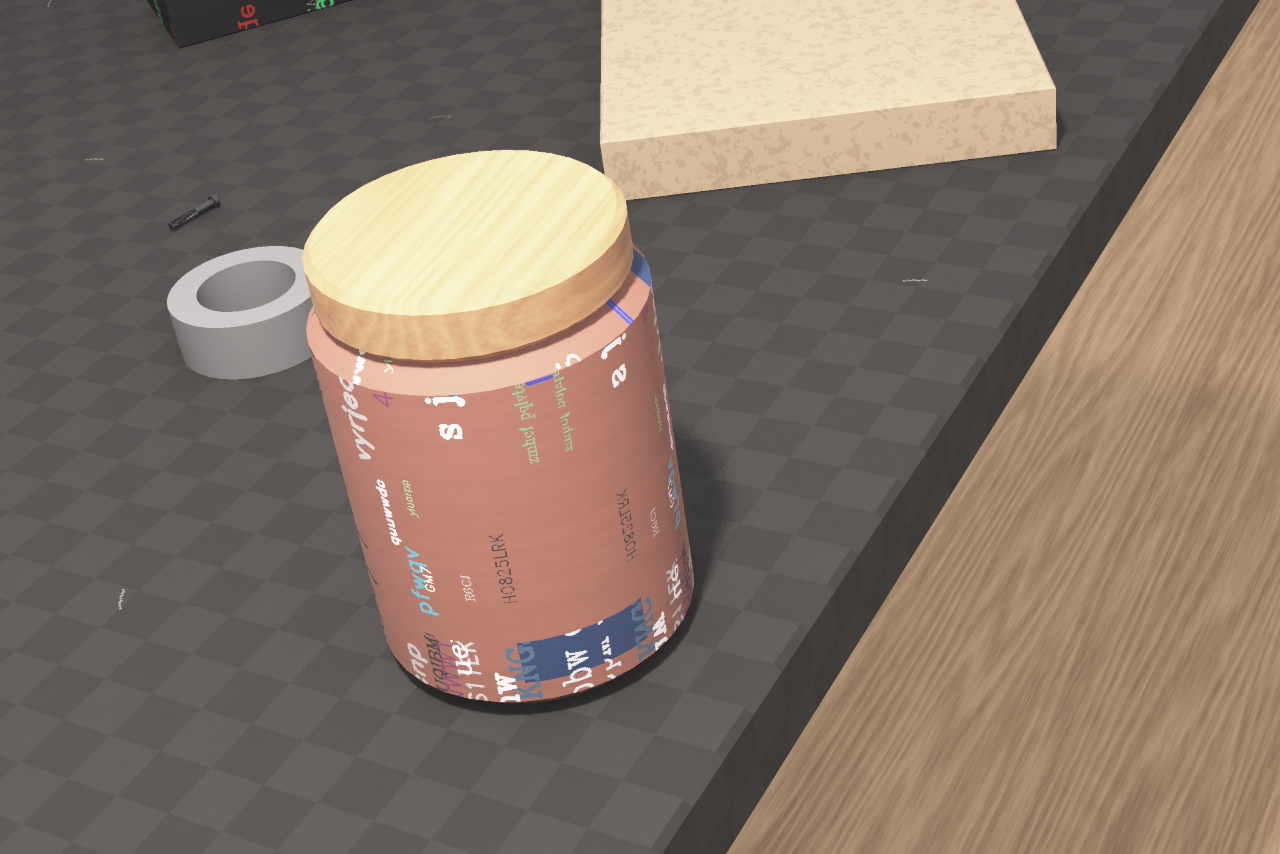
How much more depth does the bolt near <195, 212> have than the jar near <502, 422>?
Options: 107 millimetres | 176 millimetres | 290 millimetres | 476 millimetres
290 millimetres
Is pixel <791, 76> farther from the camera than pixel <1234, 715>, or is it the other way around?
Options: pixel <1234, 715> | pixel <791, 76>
pixel <1234, 715>
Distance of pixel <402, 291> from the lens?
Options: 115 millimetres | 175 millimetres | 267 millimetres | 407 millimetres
407 millimetres
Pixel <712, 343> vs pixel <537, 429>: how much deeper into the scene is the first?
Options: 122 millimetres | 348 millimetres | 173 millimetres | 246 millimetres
173 millimetres
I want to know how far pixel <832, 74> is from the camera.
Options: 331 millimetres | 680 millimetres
680 millimetres
